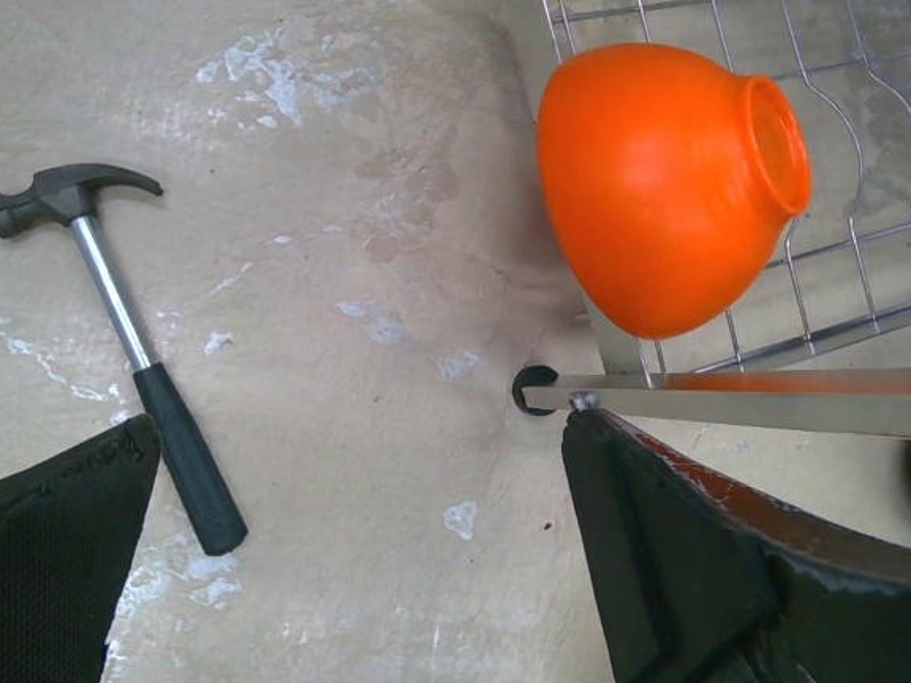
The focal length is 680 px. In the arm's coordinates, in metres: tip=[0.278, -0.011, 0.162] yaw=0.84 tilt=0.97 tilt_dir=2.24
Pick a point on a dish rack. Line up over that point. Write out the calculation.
Dish rack: pixel (829, 7)
Spot straight below the gripper: (307, 408)
Error right in the picture ~ 0.287 m
Error up in the picture ~ 0.221 m
Picture right, in the arm's axes = (cos(yaw), sin(yaw)) = (cos(0.84), sin(0.84)) = (0.667, 0.745)
Picture up, in the arm's axes = (-sin(yaw), cos(yaw)) = (-0.745, 0.667)
Move = error right * picture right + error up * picture up = 0.287 * (0.667, 0.745) + 0.221 * (-0.745, 0.667) = (0.027, 0.361) m
New position = tip + move = (0.278, -0.011) + (0.027, 0.361) = (0.305, 0.350) m
Length of the move = sqrt(0.027**2 + 0.361**2) = 0.362 m
Already lined up (within 0.02 m)? 0.362 >= 0.02, so no
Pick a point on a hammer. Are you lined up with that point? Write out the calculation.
Hammer: pixel (56, 199)
Spot straight below the gripper: (307, 408)
Error right in the picture ~ -0.100 m
Error up in the picture ~ 0.080 m
Picture right, in the arm's axes = (cos(yaw), sin(yaw)) = (cos(0.84), sin(0.84)) = (0.667, 0.745)
Picture up, in the arm's axes = (-sin(yaw), cos(yaw)) = (-0.745, 0.667)
Move = error right * picture right + error up * picture up = -0.100 * (0.667, 0.745) + 0.080 * (-0.745, 0.667) = (-0.126, -0.021) m
New position = tip + move = (0.278, -0.011) + (-0.126, -0.021) = (0.152, -0.032) m
Length of the move = sqrt((-0.126)**2 + (-0.021)**2) = 0.128 m
Lined up (within 0.02 m)? 0.128 >= 0.02, so no
